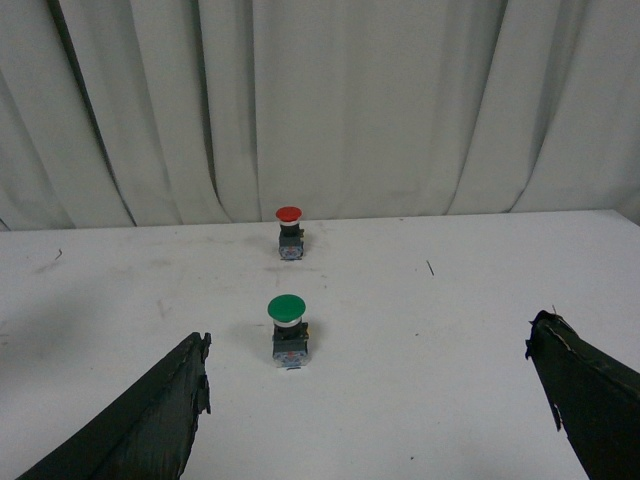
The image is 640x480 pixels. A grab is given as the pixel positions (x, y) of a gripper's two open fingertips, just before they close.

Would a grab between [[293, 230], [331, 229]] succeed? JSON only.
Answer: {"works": false, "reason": "finger_hits_object"}

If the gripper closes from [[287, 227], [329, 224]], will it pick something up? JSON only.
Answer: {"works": false, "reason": "finger_hits_object"}

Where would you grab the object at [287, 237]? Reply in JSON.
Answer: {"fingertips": [[271, 231], [308, 230]]}

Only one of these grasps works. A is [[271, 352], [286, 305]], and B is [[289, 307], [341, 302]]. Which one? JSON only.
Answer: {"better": "A", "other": "slips"}

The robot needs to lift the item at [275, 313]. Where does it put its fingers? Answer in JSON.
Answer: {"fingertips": [[260, 329], [317, 328]]}

